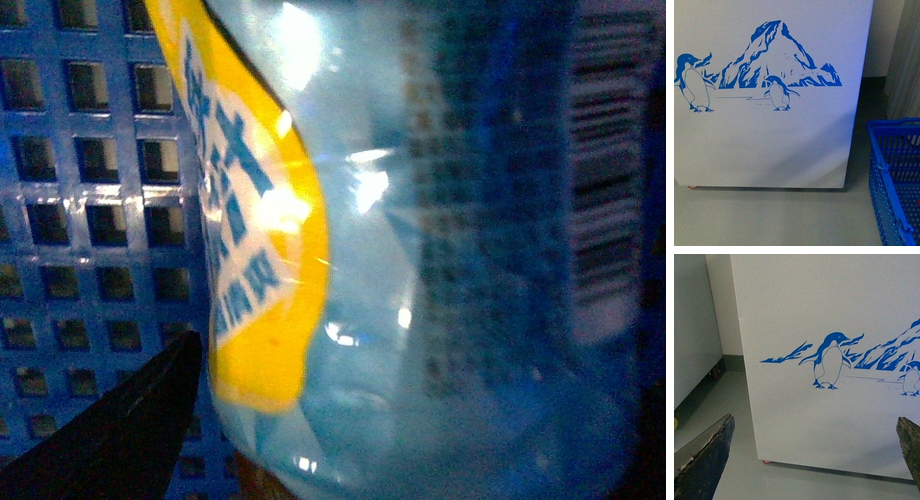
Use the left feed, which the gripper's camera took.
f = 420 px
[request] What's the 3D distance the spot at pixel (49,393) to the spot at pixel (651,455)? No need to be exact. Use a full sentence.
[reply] Between the spot at pixel (49,393) and the spot at pixel (651,455), the distance is 14 cm.
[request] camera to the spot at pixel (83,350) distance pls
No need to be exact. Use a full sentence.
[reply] The distance between the lens and the spot at pixel (83,350) is 12 cm.
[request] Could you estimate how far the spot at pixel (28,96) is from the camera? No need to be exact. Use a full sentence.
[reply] The depth of the spot at pixel (28,96) is 9 cm.
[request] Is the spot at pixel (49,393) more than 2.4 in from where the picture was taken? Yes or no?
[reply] Yes.
